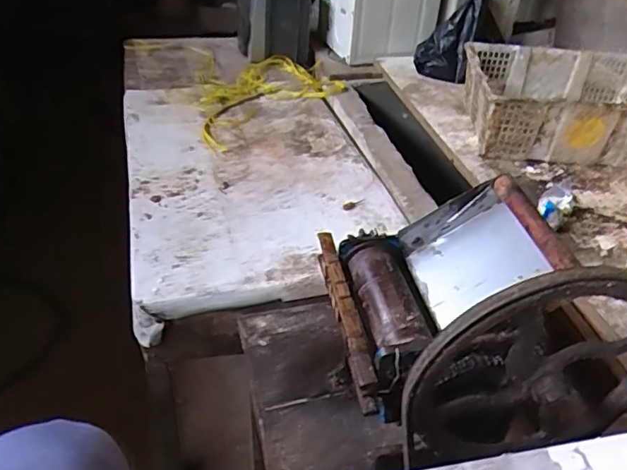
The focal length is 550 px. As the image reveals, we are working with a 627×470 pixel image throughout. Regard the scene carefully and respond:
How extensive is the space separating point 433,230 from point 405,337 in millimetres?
164

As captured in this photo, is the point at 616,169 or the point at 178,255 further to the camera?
the point at 616,169

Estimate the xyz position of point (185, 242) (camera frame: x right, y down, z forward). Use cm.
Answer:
(-23.7, 1.4, 102.0)

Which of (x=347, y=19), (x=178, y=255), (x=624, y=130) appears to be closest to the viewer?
(x=178, y=255)

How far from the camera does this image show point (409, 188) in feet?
4.059

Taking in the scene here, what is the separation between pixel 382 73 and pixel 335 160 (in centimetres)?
52.1

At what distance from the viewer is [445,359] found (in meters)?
0.451

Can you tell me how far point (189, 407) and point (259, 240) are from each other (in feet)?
1.988

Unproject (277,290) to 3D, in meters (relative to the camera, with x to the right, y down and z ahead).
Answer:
(-0.062, 0.096, 0.953)

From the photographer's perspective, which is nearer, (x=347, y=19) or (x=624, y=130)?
(x=624, y=130)

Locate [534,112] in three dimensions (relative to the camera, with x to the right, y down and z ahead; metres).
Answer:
(0.496, -0.274, 1.211)

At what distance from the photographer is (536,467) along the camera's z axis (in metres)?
0.435

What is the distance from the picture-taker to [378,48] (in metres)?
1.775

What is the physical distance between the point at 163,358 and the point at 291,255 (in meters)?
0.294

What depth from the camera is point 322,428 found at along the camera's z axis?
0.702 metres

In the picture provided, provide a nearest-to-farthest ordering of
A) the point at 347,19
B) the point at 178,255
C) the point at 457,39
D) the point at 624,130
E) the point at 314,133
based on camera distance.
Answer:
the point at 178,255 → the point at 624,130 → the point at 314,133 → the point at 457,39 → the point at 347,19

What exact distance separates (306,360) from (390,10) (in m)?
1.308

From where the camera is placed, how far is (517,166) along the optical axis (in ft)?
4.171

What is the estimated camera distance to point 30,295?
1.565 metres

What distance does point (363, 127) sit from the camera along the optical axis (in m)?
1.481

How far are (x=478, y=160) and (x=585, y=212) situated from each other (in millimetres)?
279

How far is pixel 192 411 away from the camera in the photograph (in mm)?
1400

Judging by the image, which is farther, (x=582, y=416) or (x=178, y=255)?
(x=178, y=255)
